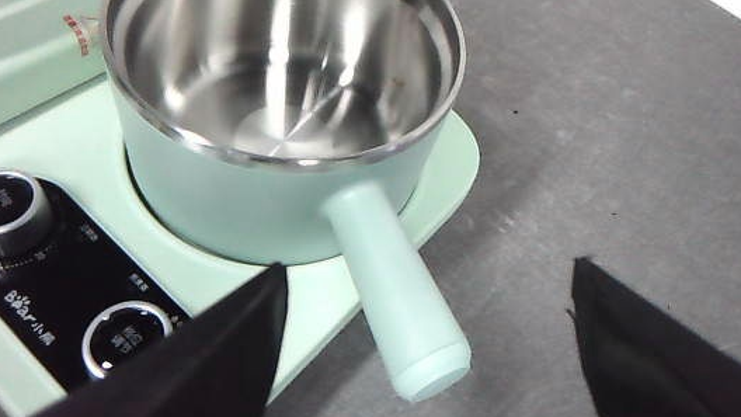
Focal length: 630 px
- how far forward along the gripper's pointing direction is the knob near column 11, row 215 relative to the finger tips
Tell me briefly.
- Around 5.2 in to go.
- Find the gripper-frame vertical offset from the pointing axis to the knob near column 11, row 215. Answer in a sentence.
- You'd move 2.3 in down.
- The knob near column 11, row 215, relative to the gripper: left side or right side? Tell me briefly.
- From what I can see, left.
